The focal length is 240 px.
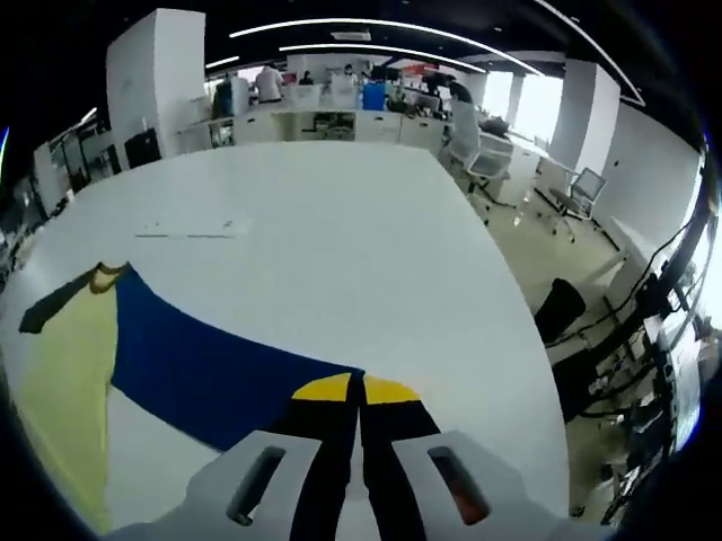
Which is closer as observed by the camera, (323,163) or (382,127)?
(323,163)

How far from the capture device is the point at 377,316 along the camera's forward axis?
268 millimetres

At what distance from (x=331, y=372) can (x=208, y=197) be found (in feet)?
1.611

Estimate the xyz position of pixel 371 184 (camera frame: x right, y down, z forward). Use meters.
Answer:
(0.035, -0.200, 0.520)

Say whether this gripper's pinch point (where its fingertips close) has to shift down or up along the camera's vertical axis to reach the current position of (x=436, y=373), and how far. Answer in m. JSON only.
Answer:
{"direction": "down", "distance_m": 0.048}

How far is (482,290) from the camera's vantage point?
30.2cm

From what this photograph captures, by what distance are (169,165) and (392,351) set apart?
1.065m

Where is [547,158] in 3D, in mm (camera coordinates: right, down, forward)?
(2163, -1286, 1821)

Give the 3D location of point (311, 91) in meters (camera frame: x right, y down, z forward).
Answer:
(-0.393, -1.594, 1.649)

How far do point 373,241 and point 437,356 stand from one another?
19.9 cm

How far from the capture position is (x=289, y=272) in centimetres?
31.0

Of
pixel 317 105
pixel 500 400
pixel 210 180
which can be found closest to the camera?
pixel 500 400

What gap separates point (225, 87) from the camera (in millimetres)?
1474

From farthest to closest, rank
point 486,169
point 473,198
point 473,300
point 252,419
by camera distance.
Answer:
point 473,198
point 486,169
point 473,300
point 252,419

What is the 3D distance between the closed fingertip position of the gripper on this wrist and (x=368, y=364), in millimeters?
104

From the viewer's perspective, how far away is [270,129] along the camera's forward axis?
72.30 inches

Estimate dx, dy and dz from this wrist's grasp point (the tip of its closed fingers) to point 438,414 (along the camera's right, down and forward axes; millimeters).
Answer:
(66, 79, 60)

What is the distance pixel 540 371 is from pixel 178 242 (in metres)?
0.590

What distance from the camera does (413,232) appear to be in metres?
0.390

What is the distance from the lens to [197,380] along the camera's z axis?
0.184m

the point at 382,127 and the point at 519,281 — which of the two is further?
the point at 382,127

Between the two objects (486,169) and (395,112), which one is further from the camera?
(395,112)

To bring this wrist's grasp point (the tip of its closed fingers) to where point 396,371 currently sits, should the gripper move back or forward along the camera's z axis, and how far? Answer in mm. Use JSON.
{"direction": "forward", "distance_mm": 93}

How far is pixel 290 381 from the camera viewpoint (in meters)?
0.196

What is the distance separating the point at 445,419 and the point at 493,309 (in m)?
0.164

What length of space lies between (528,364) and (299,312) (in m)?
0.284

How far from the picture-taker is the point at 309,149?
0.708m
